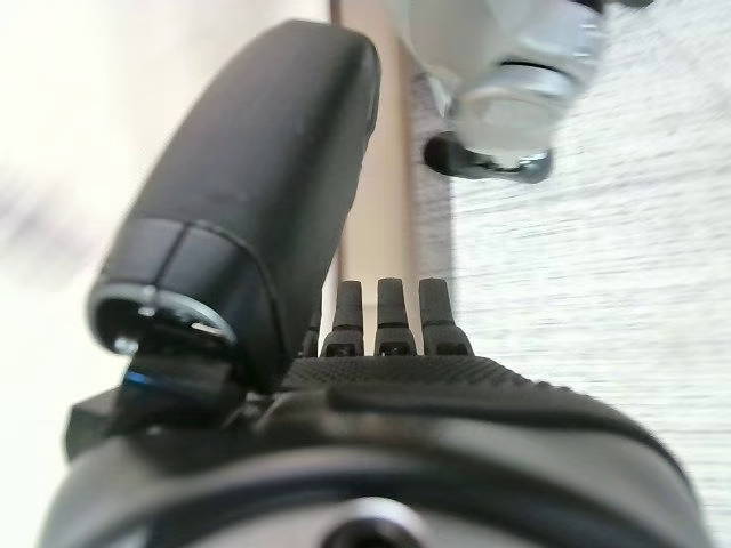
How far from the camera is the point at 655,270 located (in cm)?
47.3

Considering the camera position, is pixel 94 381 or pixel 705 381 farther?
pixel 705 381

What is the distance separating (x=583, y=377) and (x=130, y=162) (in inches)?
25.50

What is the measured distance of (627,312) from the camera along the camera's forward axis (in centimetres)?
49.2

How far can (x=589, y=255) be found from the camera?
0.504 m

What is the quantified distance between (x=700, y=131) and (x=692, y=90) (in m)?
0.055

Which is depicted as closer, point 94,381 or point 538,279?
point 94,381

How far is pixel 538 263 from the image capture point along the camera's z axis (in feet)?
1.752

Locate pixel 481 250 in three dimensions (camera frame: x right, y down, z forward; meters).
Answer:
(0.237, -0.035, 0.568)

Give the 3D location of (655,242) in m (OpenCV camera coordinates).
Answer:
(0.435, -0.040, 0.470)

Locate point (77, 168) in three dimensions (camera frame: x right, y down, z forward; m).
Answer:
(-0.222, -0.088, 0.295)

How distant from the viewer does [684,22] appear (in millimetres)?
437

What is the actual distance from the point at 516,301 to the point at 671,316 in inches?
7.51

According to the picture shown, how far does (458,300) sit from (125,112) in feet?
1.714

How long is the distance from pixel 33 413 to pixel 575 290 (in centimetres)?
66.3

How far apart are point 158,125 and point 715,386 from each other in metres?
0.739

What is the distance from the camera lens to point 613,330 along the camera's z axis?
0.502 metres

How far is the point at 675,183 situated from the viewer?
1.492ft

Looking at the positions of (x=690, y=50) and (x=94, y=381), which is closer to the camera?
(x=94, y=381)

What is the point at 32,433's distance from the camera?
0.976 feet

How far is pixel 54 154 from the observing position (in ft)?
0.965
